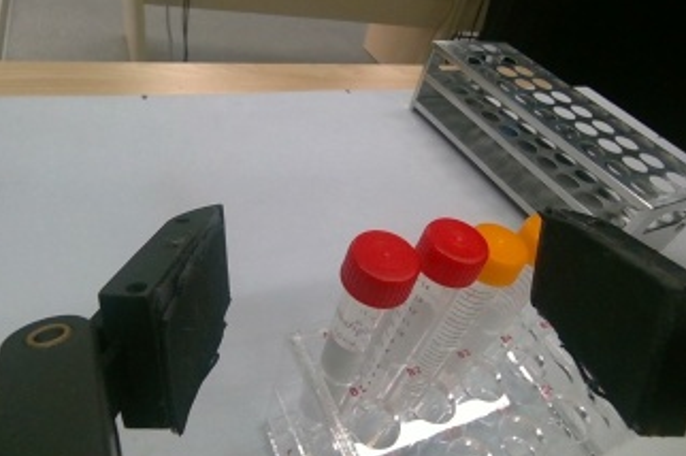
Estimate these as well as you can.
**What's the distance to the orange cap at <508, 256> from the camera position?
a: 6 inches
b: 10 inches**
a

**Is the breadth of the red cap at <380, 267> smaller than 1.6 inches?
a: Yes
b: No**
a

